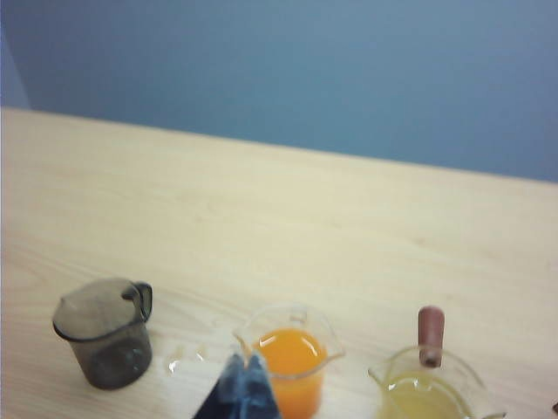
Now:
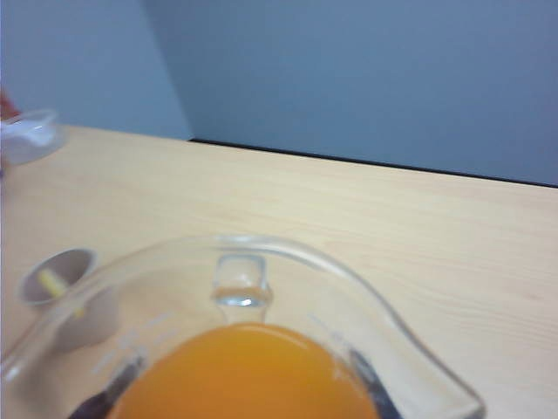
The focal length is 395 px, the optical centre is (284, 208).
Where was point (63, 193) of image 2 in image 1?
out of view
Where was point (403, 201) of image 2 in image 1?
[248, 165]
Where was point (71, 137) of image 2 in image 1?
out of view
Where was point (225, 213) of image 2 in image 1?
[70, 173]
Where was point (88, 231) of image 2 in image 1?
out of view
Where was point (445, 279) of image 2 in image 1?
[276, 219]
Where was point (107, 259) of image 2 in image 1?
out of view
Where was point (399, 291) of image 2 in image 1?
[239, 229]
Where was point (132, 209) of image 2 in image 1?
out of view
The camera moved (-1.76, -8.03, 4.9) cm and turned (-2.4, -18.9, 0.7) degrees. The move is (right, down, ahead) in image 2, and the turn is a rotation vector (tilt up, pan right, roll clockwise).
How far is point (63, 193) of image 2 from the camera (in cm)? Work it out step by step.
Same point in image 1: out of view, so can't triangulate
Estimated depth ≈ 75.7 cm
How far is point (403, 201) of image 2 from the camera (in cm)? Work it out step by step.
Same point in image 1: (248, 165)
Lens distortion: small
Corrected for the turn = (248, 165) rotated by (2.4, 18.9, -0.7) degrees = (380, 146)
Disparity in y = 146 - 201 = -55 px
Pixels from centre = 146 - 208 = -62 px
Depth = (focal length · move down - pixels from centre · move ahead) / disparity = (395 · (-8.03) - (-62) · 4.9) / (-55) = (-3171.85 - (-303.8)) / (-55) = -2868.05 / (-55) = 52.1 cm
